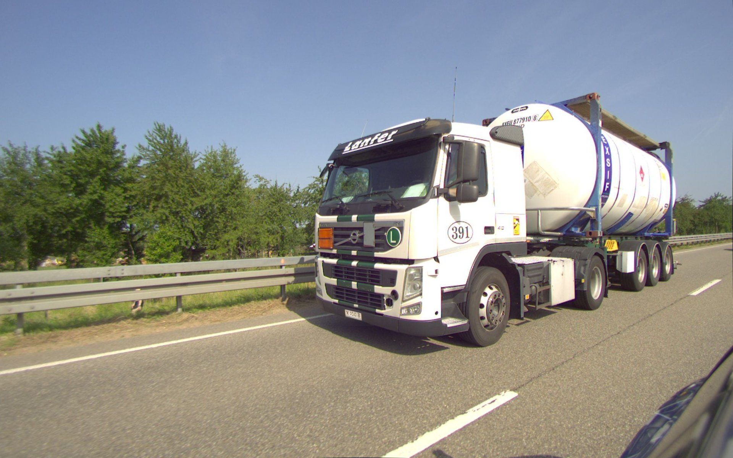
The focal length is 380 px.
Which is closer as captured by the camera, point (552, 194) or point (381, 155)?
point (381, 155)

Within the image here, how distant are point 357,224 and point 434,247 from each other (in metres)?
1.46

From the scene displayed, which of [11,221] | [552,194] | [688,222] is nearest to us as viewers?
[552,194]

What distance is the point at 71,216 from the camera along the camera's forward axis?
97.6ft

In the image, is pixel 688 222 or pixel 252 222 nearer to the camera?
pixel 252 222

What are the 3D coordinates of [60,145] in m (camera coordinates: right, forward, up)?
(-22.98, 28.96, 5.79)

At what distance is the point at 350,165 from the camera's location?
6.31 m

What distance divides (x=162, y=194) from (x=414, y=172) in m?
31.3

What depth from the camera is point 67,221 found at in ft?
99.0

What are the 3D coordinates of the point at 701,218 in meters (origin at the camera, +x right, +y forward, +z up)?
(69.96, 78.10, 1.12)

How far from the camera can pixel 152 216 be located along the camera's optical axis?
3049 centimetres

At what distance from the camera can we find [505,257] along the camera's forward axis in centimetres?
551

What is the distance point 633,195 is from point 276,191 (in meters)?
33.0

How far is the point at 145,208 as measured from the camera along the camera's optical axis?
36127 mm

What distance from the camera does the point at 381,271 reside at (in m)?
5.17

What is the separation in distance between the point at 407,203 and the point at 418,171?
2.63 meters

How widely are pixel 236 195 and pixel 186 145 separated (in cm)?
614

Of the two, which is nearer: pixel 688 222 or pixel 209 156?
pixel 209 156

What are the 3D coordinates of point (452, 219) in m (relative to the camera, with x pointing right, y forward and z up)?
(1.06, 4.43, 0.06)

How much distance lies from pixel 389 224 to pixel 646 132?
9085mm

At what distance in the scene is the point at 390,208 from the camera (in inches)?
198

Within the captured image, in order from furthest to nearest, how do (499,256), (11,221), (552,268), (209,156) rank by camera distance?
(209,156) > (11,221) > (552,268) > (499,256)

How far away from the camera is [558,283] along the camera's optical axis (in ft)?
19.9
